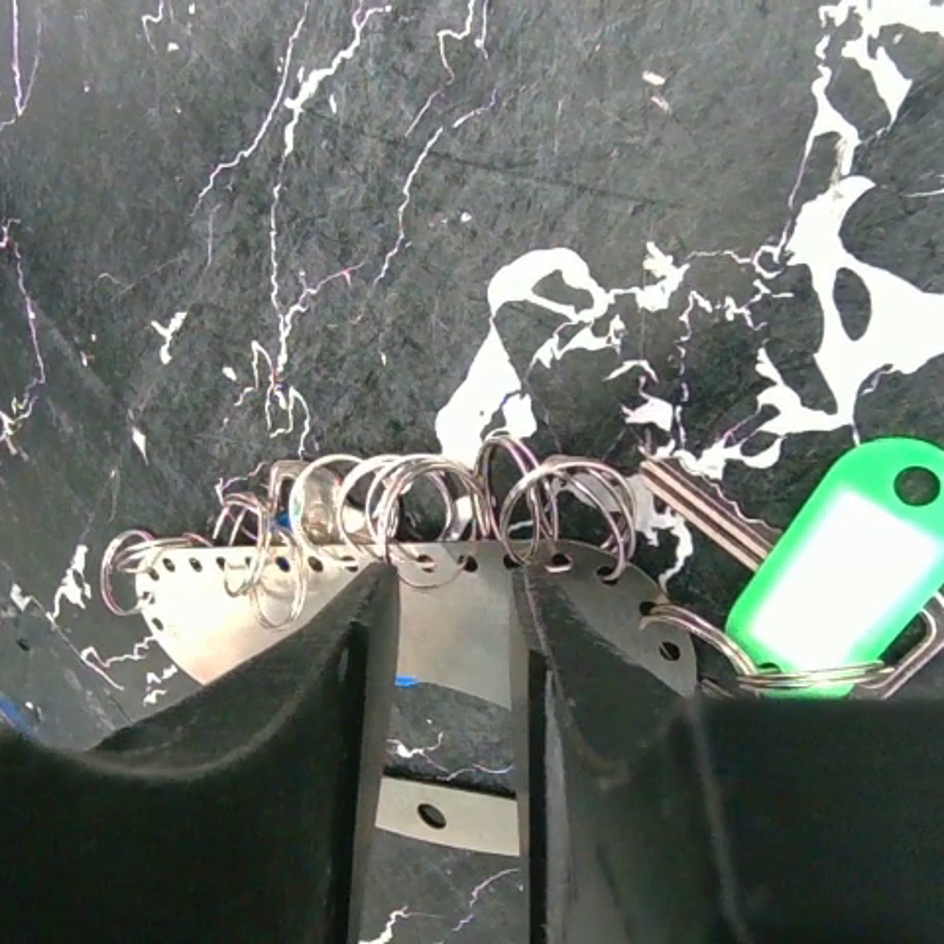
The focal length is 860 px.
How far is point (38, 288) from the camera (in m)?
0.22
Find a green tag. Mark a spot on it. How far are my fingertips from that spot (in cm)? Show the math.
Where the fingertips would meet: at (447, 582), depth ≈ 14.9 cm
Green tag: at (876, 541), depth ≈ 12.4 cm
Ahead = object depth - fingertip depth = 12.4 - 14.9 = -2.5 cm
Right of the fingertips ≈ 6.4 cm
Down from the fingertips ≈ -0.9 cm
Total distance = sqrt(ahead^2 + right^2 + down^2) = sqrt((-2.5)^2 + 6.4^2 + (-0.9)^2) = 6.9 cm
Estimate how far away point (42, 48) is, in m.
0.18
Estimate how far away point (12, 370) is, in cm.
23.6
